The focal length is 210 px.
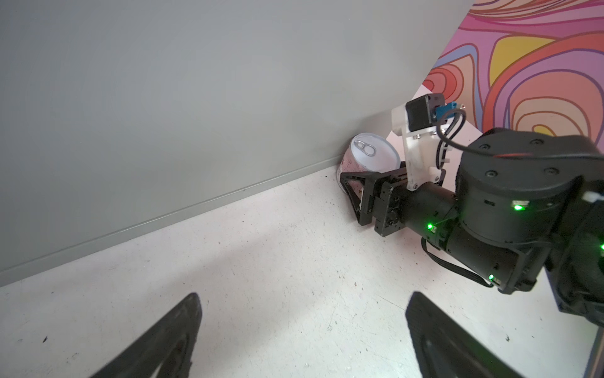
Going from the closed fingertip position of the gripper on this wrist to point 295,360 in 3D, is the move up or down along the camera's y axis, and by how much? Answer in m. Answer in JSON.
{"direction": "down", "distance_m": 0.108}

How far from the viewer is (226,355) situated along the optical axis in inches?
7.73

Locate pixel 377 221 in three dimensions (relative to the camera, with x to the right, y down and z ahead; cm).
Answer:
(8.7, 3.9, 25.1)

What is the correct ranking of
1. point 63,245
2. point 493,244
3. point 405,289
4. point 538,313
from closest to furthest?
1. point 493,244
2. point 63,245
3. point 405,289
4. point 538,313

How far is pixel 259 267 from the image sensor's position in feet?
0.80

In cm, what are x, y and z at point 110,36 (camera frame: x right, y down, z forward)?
(-9.9, -7.1, 10.8)

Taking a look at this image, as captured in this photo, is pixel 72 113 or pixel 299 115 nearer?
pixel 72 113

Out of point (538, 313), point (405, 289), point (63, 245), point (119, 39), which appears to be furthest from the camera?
point (538, 313)

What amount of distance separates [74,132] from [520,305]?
500mm

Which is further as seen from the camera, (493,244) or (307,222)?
(307,222)

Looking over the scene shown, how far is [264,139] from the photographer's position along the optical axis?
22.2 cm

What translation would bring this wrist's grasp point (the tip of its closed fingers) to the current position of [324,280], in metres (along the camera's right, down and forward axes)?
(0.025, 0.054, 0.157)

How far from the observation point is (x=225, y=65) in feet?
0.48

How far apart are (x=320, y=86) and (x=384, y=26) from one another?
0.07 metres

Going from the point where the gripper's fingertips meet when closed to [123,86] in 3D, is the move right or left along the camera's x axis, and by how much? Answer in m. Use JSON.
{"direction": "left", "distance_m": 0.108}

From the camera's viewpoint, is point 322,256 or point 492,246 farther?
point 322,256

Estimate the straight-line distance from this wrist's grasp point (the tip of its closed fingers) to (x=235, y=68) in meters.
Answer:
0.15

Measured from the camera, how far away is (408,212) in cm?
23.7

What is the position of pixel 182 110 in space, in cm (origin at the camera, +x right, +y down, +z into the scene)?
(-9.0, -5.2, 15.5)

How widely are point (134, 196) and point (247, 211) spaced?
120mm

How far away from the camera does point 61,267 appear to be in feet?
0.68

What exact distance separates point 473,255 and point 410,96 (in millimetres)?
226

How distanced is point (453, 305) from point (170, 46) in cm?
37.4

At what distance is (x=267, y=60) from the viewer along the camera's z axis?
16.0 centimetres

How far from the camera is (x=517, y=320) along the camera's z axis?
0.28m

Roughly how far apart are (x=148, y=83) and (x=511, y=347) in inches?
17.36

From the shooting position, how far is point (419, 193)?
0.23m
